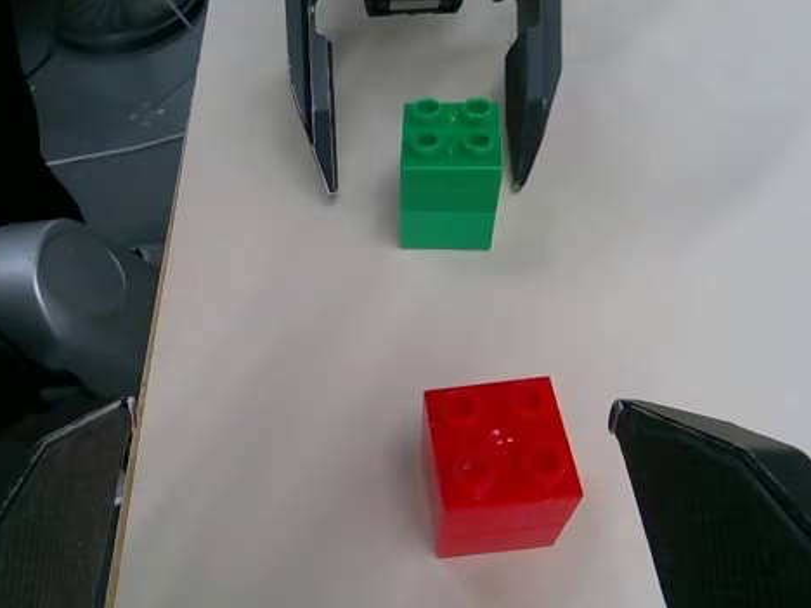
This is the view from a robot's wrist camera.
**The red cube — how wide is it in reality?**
3.1 centimeters

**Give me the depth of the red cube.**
14.7 centimeters

